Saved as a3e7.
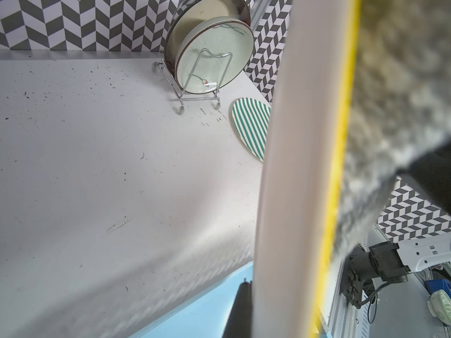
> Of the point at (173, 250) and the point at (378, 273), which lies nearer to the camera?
point at (173, 250)
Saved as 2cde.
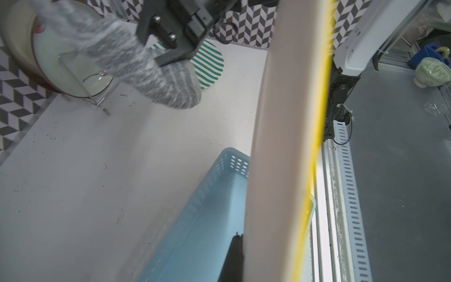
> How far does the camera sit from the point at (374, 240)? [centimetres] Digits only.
36.6
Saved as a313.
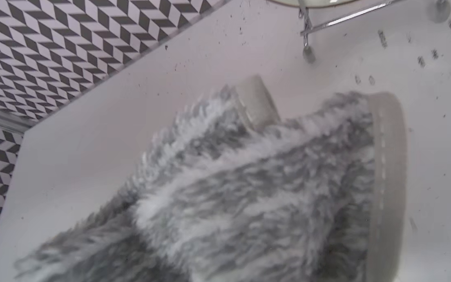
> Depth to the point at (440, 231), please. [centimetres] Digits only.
18.0
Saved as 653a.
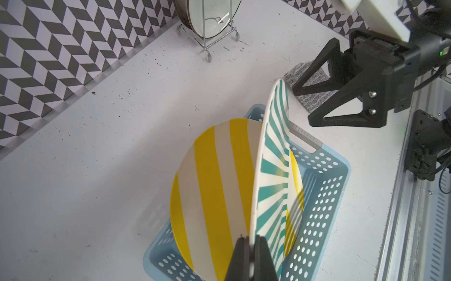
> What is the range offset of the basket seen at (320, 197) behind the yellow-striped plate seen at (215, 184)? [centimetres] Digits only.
10.7
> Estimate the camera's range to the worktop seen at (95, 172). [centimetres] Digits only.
33.0
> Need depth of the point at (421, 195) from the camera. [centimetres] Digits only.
33.2
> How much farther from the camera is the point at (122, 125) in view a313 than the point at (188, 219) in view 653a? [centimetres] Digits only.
20.9
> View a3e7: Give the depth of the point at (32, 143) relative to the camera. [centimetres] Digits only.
29.8
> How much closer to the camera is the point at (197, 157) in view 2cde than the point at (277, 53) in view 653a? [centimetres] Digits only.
7.6
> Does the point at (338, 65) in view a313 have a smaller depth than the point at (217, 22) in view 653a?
Yes.
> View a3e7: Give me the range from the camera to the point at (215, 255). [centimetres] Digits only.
33.3
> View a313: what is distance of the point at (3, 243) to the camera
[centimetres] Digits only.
52.6
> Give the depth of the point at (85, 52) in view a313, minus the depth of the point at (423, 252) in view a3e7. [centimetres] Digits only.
17.5
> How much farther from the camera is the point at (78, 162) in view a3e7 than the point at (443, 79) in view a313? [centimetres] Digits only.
10.6
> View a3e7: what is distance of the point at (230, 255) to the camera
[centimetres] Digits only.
34.6
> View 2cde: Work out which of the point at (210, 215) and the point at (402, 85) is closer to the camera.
point at (210, 215)
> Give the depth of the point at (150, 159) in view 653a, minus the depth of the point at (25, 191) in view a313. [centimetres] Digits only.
-18.4
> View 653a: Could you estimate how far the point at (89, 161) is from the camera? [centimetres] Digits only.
33.8
